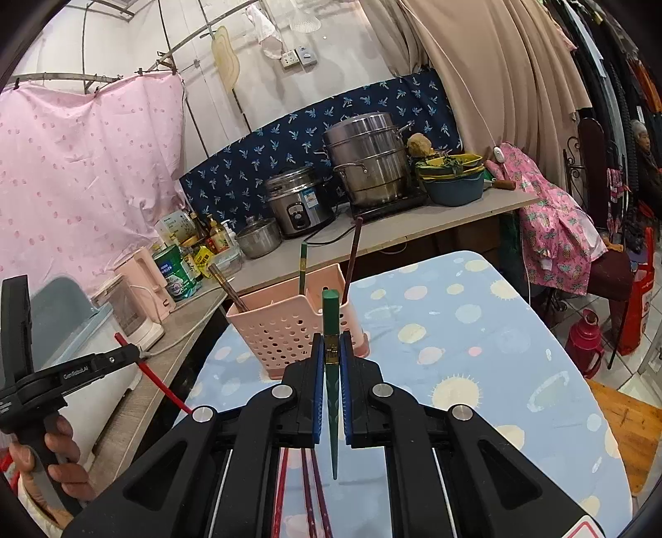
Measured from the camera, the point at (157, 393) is 38 centimeters away.
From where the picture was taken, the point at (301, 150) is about 110 centimeters away.
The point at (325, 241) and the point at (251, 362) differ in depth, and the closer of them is the point at (251, 362).
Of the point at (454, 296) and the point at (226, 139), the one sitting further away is the point at (226, 139).
